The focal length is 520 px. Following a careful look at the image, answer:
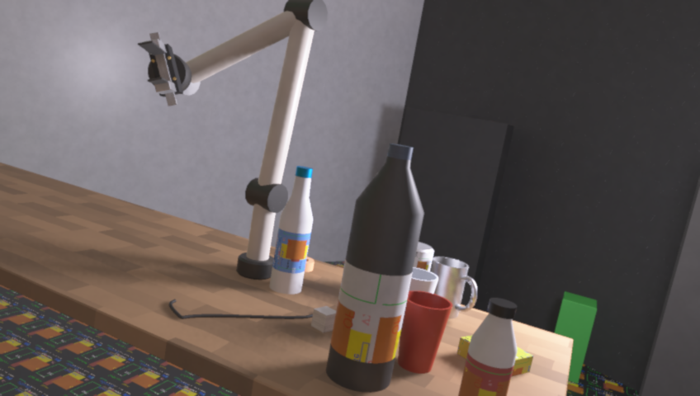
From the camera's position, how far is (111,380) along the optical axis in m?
2.161

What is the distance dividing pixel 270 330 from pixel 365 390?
19.6 cm

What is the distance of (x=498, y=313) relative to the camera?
0.574 m

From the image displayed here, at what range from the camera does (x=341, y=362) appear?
663 millimetres

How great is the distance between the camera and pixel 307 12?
944 millimetres

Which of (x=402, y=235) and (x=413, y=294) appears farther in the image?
(x=413, y=294)

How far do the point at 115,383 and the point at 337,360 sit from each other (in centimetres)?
184.1

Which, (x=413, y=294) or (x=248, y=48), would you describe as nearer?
(x=413, y=294)

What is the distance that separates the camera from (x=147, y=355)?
241.1cm

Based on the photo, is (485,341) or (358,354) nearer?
(485,341)

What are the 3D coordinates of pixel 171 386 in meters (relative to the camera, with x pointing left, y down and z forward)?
(0.749, 0.790, 2.194)

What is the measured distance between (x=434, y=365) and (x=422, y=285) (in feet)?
0.425

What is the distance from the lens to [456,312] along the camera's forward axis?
3.214 ft

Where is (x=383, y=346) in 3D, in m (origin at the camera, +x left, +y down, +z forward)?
(-0.042, 0.185, 0.655)

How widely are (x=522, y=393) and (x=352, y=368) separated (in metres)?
0.258

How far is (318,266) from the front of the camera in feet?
3.806

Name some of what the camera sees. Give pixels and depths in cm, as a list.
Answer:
- block [323,318]: 81.5 cm
- bottle [491,352]: 56.9 cm
- cup [422,330]: 71.9 cm

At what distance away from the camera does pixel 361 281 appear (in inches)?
25.26
